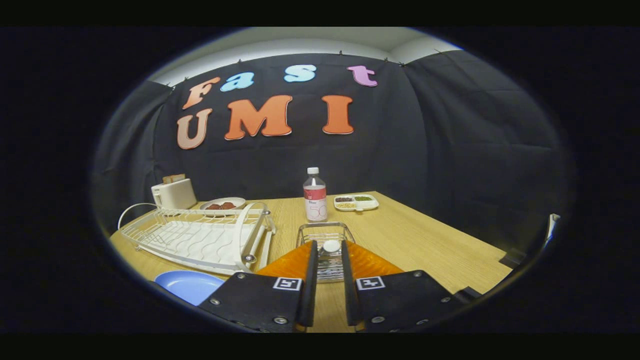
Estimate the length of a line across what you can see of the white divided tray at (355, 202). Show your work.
Actual size: about 16.2 cm
Opposite edges: (333, 202), (378, 202)
Size in pixels = 378 - 333 = 45 px
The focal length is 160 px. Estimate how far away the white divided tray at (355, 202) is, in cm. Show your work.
Depth = focal length * actual size / size in pixels = 160 * 16.2 / 45 = 57.6 cm
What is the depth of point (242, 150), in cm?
64.9
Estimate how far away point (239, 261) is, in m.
0.146
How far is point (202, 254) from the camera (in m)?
0.237
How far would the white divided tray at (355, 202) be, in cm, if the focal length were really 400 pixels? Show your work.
Depth = focal length * actual size / size in pixels = 400 * 16.2 / 45 = 144.0 cm
